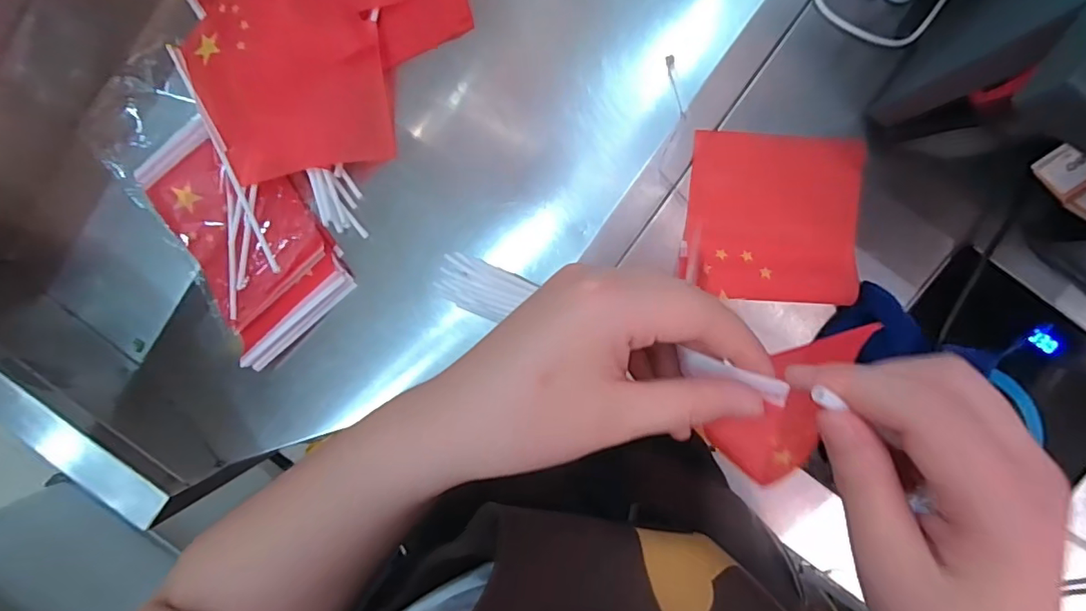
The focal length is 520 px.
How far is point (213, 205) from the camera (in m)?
0.510
